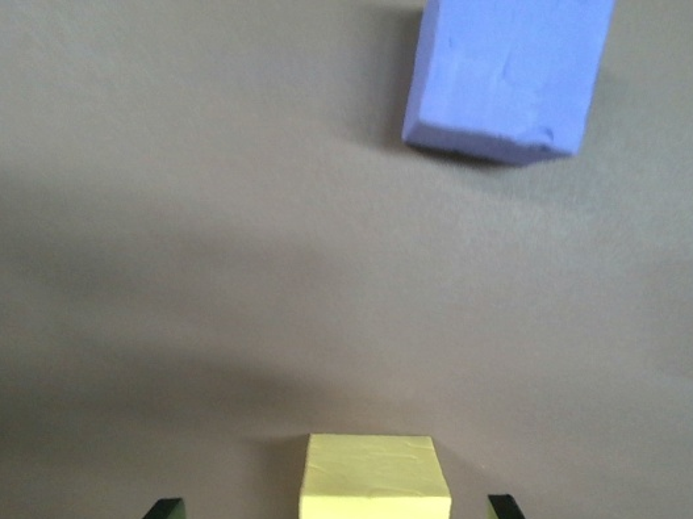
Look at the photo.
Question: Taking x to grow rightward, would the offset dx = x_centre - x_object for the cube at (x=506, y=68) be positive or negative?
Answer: negative

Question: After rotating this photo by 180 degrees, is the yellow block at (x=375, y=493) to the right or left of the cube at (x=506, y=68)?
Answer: right

